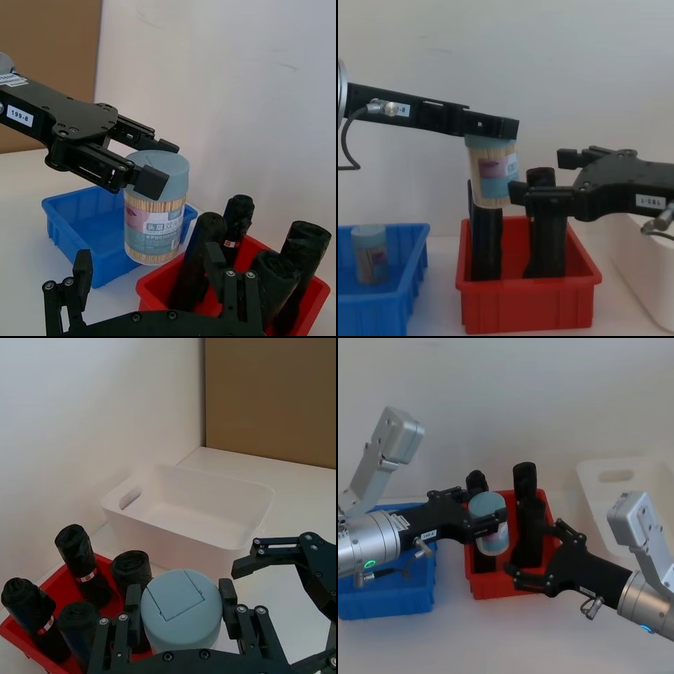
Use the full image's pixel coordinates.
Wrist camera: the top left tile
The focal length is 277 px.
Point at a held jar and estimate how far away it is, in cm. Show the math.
Position in the image: (155, 210)
Endpoints: (125, 205), (183, 210)
Size in pixels = sqrt((183 - 125)**2 + (210 - 205)**2) = 58 px
Real size ~ 4.3 cm
Distance = focal length * real size / size in pixels = 277 * 4.3 / 58 = 20.5 cm
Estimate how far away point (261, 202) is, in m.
0.556
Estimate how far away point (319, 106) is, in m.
0.450
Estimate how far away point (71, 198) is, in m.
0.513
